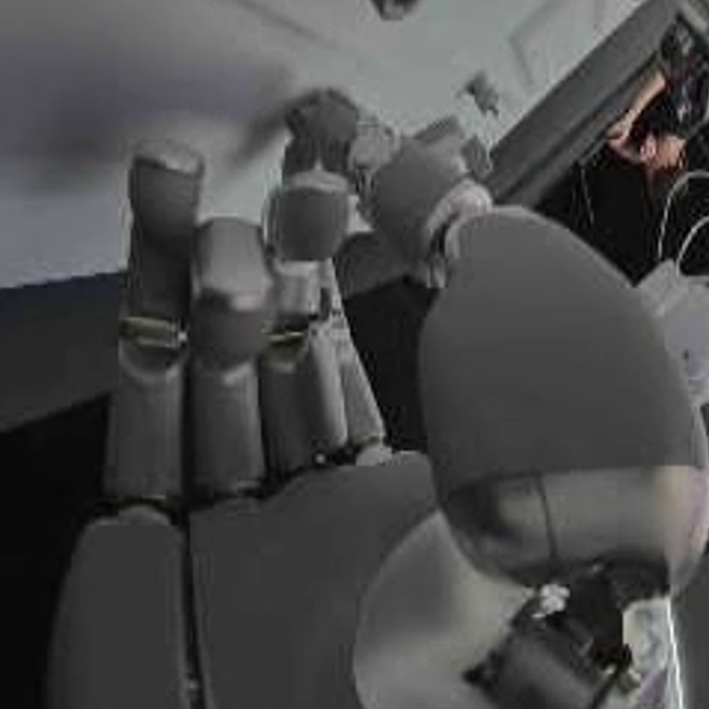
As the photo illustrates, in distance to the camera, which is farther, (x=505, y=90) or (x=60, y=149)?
(x=505, y=90)

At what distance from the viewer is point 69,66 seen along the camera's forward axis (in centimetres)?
6.1

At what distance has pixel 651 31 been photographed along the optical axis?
347 mm

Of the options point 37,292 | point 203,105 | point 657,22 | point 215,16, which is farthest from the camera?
point 657,22

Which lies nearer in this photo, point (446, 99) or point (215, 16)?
point (215, 16)

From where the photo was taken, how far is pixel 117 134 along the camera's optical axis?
87mm

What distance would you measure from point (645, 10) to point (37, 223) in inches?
18.85

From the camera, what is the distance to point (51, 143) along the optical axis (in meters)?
0.075

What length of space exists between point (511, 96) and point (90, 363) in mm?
316

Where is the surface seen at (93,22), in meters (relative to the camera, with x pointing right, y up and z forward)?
(-0.053, 0.047, 0.057)

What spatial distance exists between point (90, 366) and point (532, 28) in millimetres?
294

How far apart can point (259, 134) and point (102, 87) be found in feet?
0.204

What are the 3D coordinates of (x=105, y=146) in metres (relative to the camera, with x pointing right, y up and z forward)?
(-0.067, 0.039, 0.088)

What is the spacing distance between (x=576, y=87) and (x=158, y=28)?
17.96 inches

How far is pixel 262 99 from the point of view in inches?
4.38

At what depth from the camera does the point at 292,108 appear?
0.123 meters

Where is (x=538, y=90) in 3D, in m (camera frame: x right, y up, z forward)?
(0.149, 0.166, 0.267)

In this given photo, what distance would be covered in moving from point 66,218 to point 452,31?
142 millimetres

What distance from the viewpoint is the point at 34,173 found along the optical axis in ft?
0.258

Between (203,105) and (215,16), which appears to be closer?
(215,16)

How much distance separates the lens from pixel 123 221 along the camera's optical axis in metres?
0.120

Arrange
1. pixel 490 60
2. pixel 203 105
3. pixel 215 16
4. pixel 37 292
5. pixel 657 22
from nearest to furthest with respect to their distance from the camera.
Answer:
1. pixel 215 16
2. pixel 203 105
3. pixel 37 292
4. pixel 490 60
5. pixel 657 22

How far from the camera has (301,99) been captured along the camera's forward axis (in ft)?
0.400
